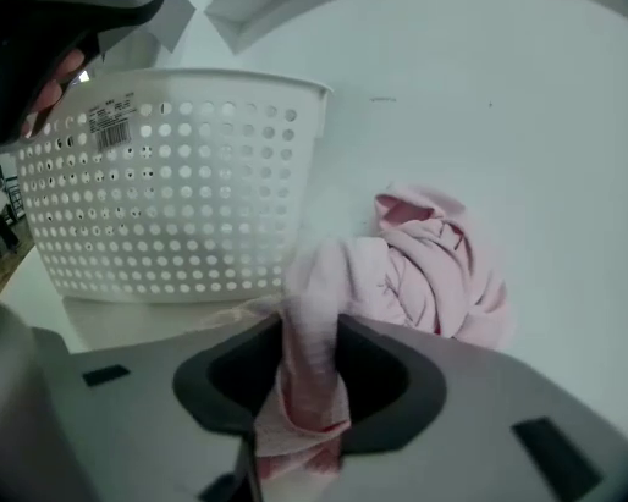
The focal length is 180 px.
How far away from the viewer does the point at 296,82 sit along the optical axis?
0.109 meters

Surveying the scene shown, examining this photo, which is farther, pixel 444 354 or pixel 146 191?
pixel 146 191

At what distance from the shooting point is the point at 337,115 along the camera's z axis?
11.96 inches

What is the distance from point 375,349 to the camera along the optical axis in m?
0.070

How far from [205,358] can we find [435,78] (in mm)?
398

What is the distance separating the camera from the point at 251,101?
0.355ft

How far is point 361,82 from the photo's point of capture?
25.2cm

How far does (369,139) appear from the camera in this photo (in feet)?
0.933

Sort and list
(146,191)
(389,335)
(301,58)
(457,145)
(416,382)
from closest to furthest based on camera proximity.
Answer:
(416,382), (389,335), (146,191), (457,145), (301,58)

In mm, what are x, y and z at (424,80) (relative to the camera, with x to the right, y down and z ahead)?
(179, -263, 191)

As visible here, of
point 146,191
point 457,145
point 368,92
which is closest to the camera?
point 146,191

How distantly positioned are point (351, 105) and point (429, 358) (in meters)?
0.385

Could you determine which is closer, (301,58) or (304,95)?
(304,95)

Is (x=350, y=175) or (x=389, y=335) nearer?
(x=389, y=335)

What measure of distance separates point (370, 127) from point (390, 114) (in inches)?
1.64

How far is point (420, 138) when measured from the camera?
0.233m

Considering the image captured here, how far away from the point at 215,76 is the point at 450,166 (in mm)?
308

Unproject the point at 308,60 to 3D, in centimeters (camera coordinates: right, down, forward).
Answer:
(-1.0, -43.2, 29.1)

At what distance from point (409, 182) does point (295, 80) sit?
23.5cm

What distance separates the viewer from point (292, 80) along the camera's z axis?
0.106 metres

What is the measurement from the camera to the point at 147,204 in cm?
12.2

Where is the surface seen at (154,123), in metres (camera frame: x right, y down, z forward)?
(-0.119, -0.090, 0.090)

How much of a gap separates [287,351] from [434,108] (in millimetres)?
352
